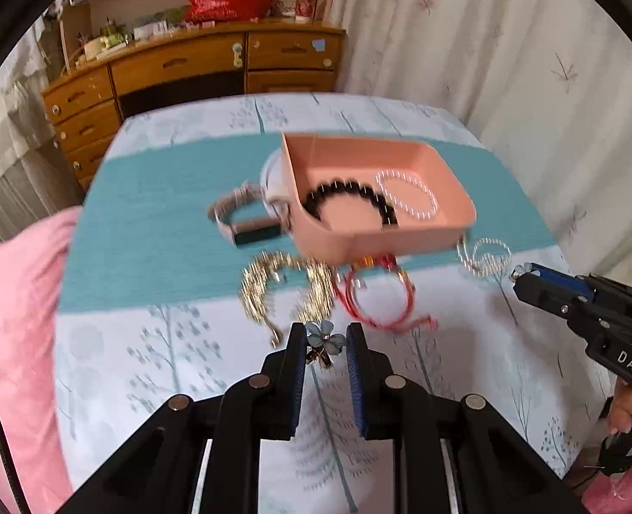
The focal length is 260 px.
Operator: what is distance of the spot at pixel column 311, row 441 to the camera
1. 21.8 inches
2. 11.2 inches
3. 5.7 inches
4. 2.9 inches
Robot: 3
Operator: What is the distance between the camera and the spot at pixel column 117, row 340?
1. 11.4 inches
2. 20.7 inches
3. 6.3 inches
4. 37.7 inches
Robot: 3
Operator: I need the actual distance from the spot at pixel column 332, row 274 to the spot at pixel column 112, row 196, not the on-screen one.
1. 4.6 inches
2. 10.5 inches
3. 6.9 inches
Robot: 2
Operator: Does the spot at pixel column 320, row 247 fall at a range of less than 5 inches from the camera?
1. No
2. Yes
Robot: 1
